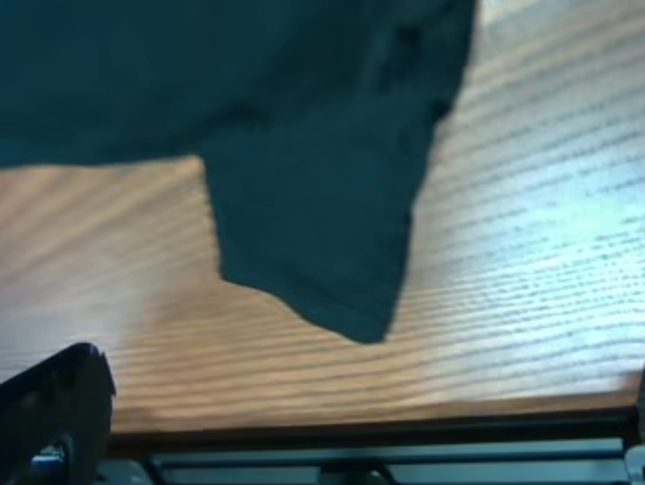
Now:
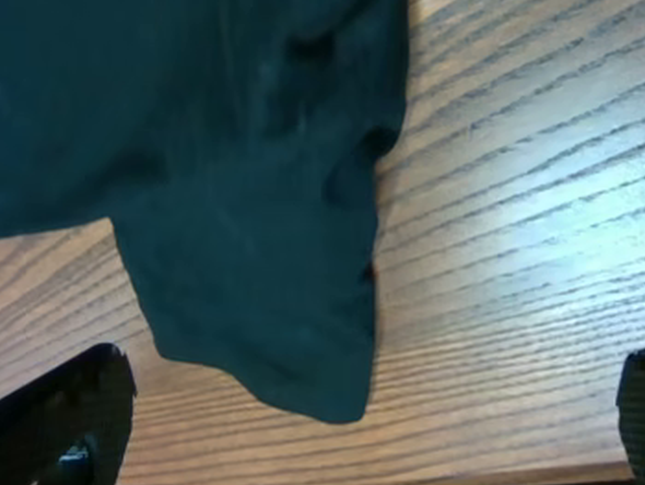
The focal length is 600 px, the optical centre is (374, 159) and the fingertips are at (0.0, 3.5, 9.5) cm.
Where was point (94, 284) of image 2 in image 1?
[171, 217]
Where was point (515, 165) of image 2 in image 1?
[533, 142]
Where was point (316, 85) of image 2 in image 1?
[407, 63]
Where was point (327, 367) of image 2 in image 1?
[364, 295]
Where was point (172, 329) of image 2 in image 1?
[238, 255]
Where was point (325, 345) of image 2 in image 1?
[366, 276]
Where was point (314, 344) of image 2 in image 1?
[357, 274]
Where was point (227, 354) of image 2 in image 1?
[280, 280]
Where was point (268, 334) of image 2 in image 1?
[319, 264]
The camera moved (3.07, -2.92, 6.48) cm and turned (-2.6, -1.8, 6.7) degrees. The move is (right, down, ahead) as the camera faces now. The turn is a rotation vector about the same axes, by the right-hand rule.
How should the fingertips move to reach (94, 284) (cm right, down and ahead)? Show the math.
In image 1: (171, 217)
Lens distortion: small
With the camera's turn undone = (171, 217) rotated by (2.6, 1.8, -6.7) degrees = (199, 211)
Parallax in x = 199 − 94 = 105 px
Pixels from centre = 199 − 374 = -175 px
Depth = (focal length × move right − pixels from centre × move ahead) ÷ parallax = (600 × 3.07 − (-175) × 6.48) ÷ 105 = (1842 − (-1134)) ÷ 105 = 2976 ÷ 105 = 28.3 cm
Right of the camera = (x − centre x) × depth ÷ focal length = (94 − 374) × 28.3 ÷ 600 = -13.2 cm
Down from the camera = (y − centre y) × depth ÷ focal length = (284 − 159) × 28.3 ÷ 600 = 5.9 cm
Offset = (right, down, depth) − fingertips = (-13.2, 5.9, 28.3) − (0.0, 3.5, 9.5) = (-13.2, 2.4, 18.8) cm
Between the fingers? no
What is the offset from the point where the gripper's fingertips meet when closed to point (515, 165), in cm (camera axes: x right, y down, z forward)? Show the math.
In image 1: (533, 142)
Lens distortion: small
With the camera's turn undone = (533, 142) rotated by (2.6, 1.8, -6.7) degrees = (549, 95)
Parallax in y = 95 − 165 = -70 px
Pixels from centre = 95 − 159 = -64 px
Depth = (focal length × move down − pixels from centre × move ahead) ÷ parallax = (600 × (-2.92) − (-64) × 6.48) ÷ (-70) = (-1752 − (-414.72)) ÷ (-70) = -1337.28 ÷ (-70) = 19.1 cm
Right of the camera = (x − centre x) × depth ÷ focal length = (515 − 374) × 19.1 ÷ 600 = 4.5 cm
Down from the camera = (y − centre y) × depth ÷ focal length = (165 − 159) × 19.1 ÷ 600 = 0.2 cm
Offset = (right, down, depth) − fingertips = (4.5, 0.2, 19.1) − (0.0, 3.5, 9.5) = (4.5, -3.3, 9.6) cm
Between the fingers? no
